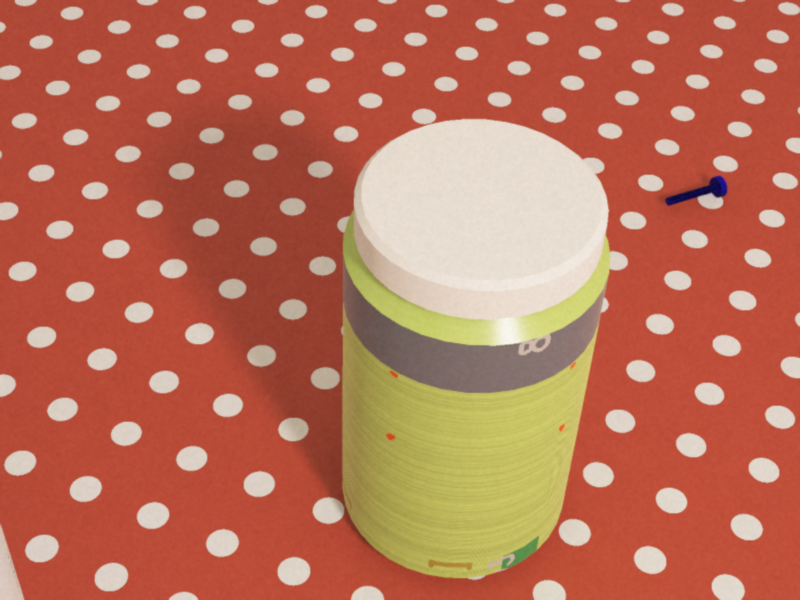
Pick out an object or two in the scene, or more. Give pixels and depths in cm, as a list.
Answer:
- bolt [713,188]: 59.6 cm

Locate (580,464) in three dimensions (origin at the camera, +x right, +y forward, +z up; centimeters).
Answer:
(6.6, 49.7, -6.0)

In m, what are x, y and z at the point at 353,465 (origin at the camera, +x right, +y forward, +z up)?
(-0.015, 0.446, -0.054)

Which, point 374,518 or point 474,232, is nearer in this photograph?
point 474,232

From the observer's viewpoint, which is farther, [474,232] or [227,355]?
[227,355]

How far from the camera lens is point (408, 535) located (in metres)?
0.443

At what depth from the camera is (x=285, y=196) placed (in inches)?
23.35

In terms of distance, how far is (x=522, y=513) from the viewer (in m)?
0.437

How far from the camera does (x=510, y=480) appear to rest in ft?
1.377

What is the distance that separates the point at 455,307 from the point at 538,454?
0.074m

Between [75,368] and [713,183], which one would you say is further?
[713,183]

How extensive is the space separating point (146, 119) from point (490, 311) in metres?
0.309

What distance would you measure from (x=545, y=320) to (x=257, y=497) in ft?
0.508

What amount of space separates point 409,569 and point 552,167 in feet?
0.504

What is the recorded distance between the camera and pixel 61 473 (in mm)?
487

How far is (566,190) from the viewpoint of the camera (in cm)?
38.6

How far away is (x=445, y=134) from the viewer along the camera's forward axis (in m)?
0.402

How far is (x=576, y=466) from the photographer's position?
0.496m
